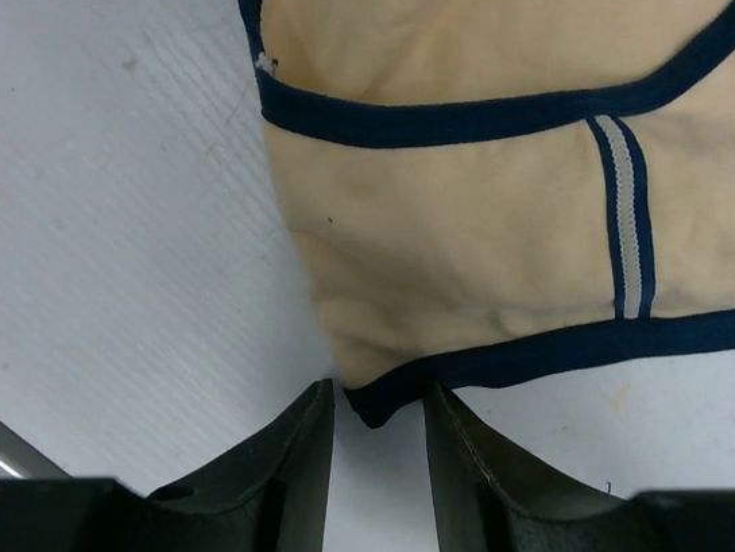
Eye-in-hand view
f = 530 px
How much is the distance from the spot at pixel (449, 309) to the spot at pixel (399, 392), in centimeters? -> 2.8 cm or so.
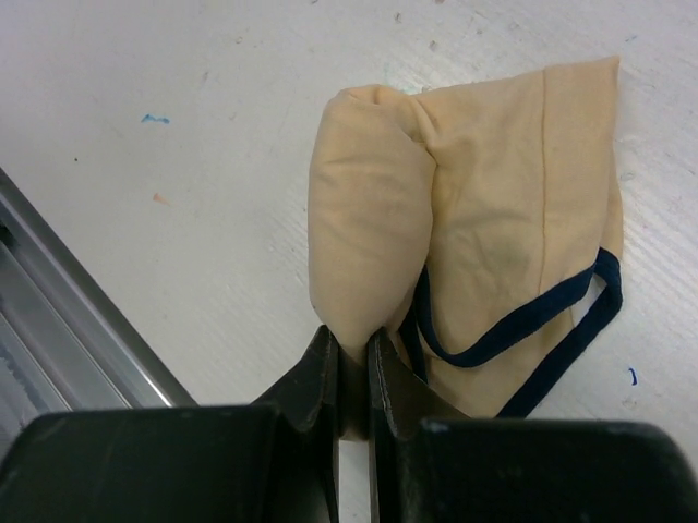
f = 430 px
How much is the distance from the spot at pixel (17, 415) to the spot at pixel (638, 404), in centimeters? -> 27.8 cm or so.
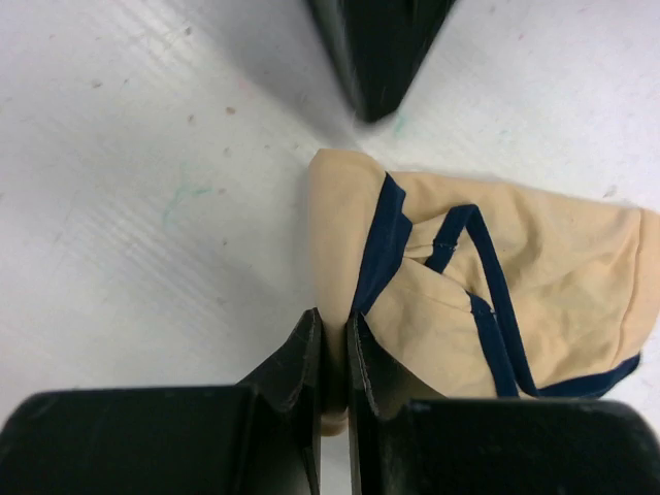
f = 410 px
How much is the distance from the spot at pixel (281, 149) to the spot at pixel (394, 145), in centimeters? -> 4.7 cm or so.
